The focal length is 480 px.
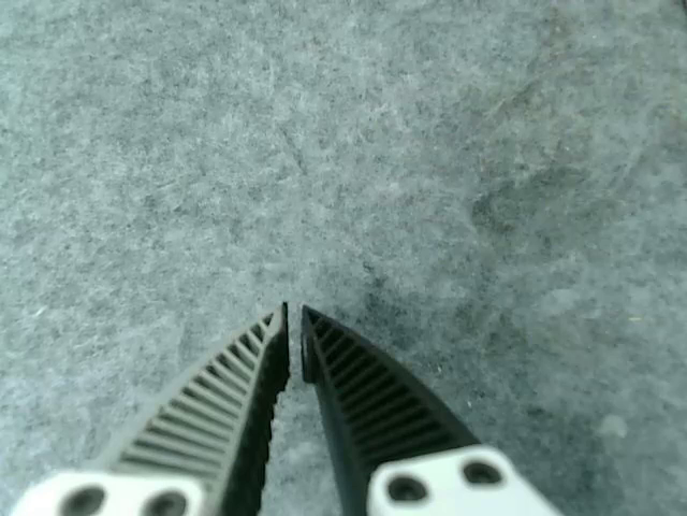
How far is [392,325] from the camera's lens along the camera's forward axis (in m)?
0.165

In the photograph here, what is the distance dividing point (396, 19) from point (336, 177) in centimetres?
6.6

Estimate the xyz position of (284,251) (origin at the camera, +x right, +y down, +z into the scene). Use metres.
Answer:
(-0.021, -0.004, 0.173)

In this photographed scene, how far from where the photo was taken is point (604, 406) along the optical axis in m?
0.155

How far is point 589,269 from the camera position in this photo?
0.534 ft

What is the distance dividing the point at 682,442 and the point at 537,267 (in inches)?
2.73

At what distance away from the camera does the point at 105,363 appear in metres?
0.172

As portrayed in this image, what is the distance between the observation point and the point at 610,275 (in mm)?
162

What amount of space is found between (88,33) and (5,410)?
14.8cm

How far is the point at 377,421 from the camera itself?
92mm

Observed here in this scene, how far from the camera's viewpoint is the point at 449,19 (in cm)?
18.3

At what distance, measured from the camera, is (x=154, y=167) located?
0.599 feet

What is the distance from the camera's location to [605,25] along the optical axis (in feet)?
0.584

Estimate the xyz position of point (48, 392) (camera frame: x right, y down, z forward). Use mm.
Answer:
(-105, 46, 173)

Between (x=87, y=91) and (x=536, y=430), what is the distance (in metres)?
0.205

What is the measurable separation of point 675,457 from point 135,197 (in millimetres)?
203

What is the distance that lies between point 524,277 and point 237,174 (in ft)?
0.355

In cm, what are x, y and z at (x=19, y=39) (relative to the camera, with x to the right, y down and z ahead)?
(-13.3, -9.1, 19.8)
